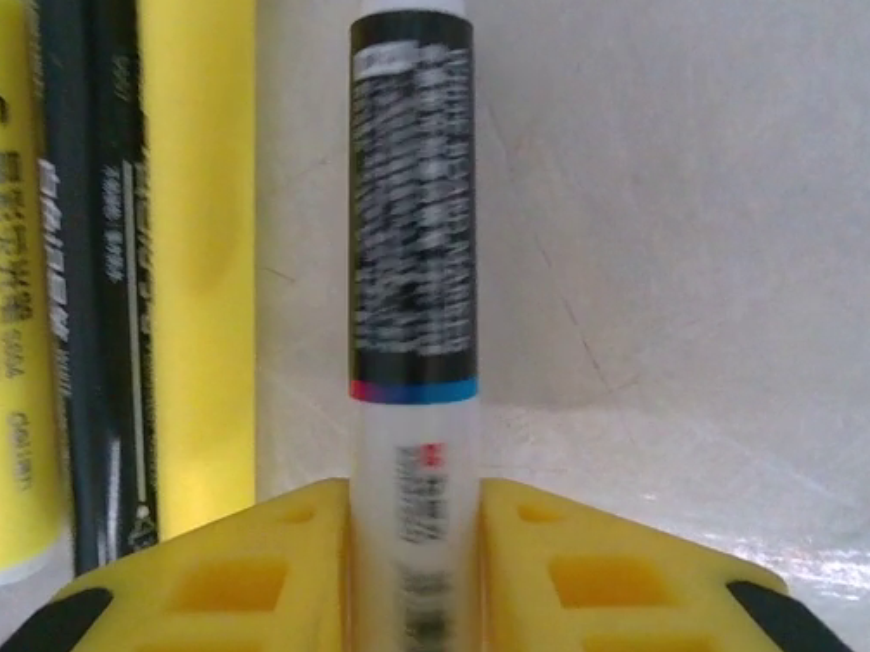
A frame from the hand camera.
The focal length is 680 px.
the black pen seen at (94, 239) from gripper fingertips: 0.059 metres.
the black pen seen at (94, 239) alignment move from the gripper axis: 0.045 metres to the left / 0.033 metres up.
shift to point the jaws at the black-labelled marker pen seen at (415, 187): 0.000 metres to the left / 0.047 metres up.
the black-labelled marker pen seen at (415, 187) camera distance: 0.075 metres.
